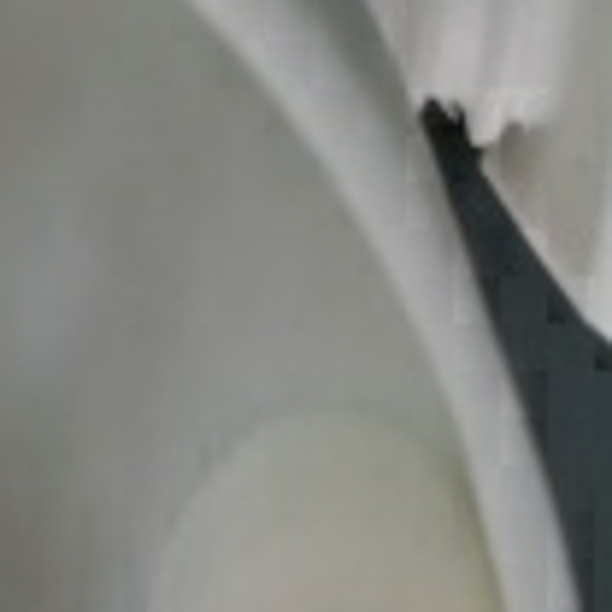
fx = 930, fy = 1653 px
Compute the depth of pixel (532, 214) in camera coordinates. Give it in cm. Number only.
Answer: 10.8
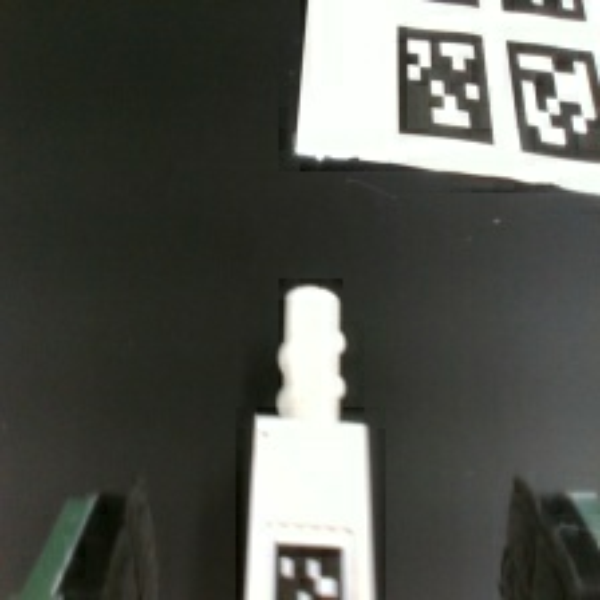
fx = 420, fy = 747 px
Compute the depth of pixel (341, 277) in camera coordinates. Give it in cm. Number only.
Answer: 19.1
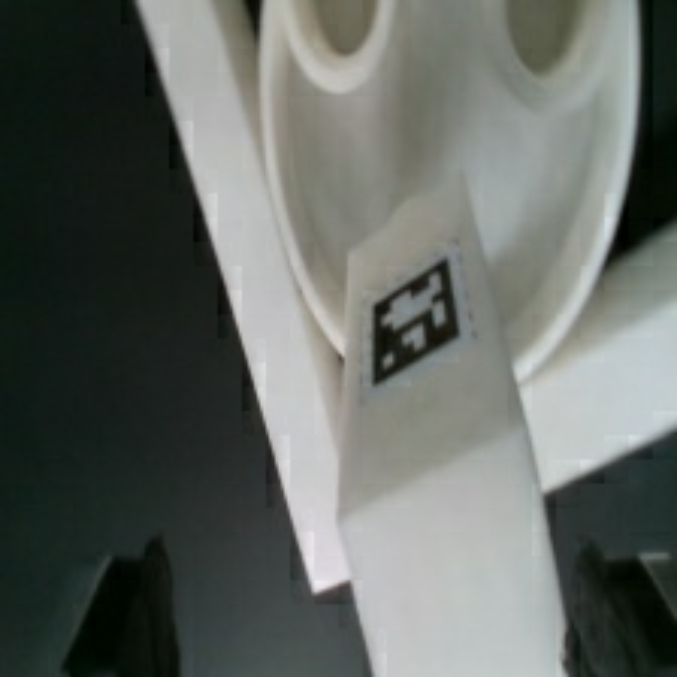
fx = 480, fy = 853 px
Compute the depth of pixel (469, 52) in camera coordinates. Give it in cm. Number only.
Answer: 14.7
